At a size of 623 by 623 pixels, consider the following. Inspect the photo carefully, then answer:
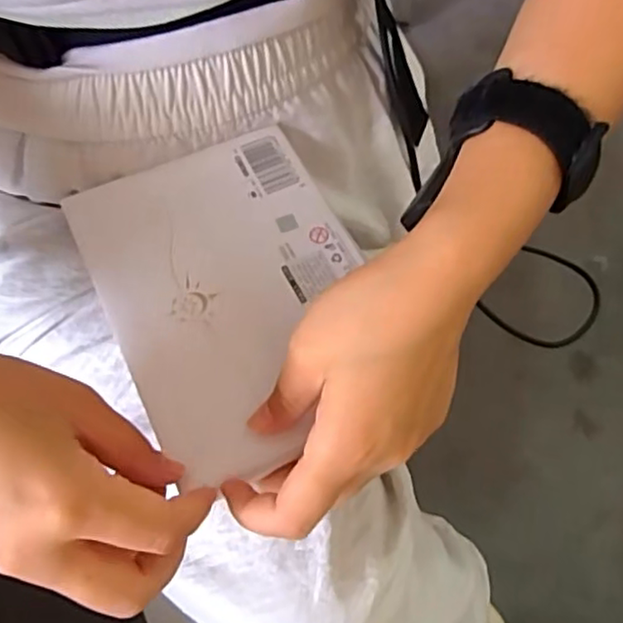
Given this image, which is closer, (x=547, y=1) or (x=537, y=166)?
(x=537, y=166)

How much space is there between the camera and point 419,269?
23.8 cm

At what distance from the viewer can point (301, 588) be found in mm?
285

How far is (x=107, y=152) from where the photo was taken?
34.5 centimetres

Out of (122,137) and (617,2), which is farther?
(122,137)

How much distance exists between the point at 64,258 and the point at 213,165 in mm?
95

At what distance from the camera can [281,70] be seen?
356 millimetres

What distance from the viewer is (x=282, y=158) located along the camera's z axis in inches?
14.17

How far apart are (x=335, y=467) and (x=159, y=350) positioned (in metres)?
0.110

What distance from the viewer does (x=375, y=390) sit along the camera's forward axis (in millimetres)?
236

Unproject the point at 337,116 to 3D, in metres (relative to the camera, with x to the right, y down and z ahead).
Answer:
(0.016, -0.116, 0.387)

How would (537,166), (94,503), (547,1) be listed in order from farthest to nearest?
(547,1), (537,166), (94,503)

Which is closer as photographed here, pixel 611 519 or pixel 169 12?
pixel 169 12

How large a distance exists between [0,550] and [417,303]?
0.161 metres

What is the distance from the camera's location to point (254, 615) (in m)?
0.286

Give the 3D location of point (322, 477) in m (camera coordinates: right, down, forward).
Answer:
(0.004, 0.060, 0.236)

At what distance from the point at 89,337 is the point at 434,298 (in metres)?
0.190

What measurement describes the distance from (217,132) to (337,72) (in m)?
0.084

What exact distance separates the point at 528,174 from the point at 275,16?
17.0 centimetres

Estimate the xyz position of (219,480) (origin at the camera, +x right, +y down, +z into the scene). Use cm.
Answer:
(-3.8, 7.0, 27.1)

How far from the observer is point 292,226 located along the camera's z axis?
33.8 centimetres

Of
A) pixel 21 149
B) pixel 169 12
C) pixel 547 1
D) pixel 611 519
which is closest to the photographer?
pixel 547 1

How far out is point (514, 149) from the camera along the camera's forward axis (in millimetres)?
256
